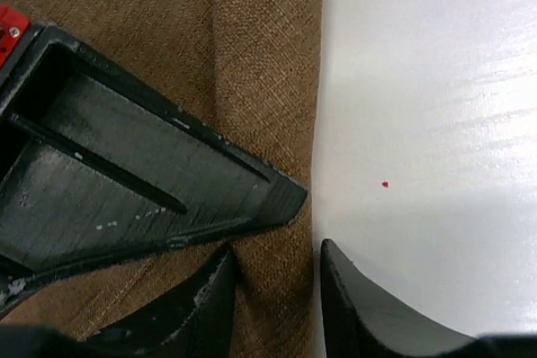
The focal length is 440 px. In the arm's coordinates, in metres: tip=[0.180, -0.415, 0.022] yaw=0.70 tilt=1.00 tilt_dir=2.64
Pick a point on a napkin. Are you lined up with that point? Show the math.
Napkin: at (262, 70)
Spot straight below the gripper: (274, 250)
Gap right in the picture ≈ 0.001 m
Gap up in the picture ≈ 0.059 m
Picture right, in the arm's axes = (cos(yaw), sin(yaw)) = (cos(0.70), sin(0.70)) = (0.765, 0.644)
Picture up, in the arm's axes = (-sin(yaw), cos(yaw)) = (-0.644, 0.765)
Move = gap right × picture right + gap up × picture up = 0.001 × (0.765, 0.644) + 0.059 × (-0.644, 0.765) = (-0.037, 0.046) m
Goal = tip + move = (0.180, -0.415) + (-0.037, 0.046) = (0.143, -0.369) m
Distance to move = √((-0.037)² + 0.046²) = 0.059 m
Lined up (within 0.02 m)? 0.059 ≥ 0.02, so no
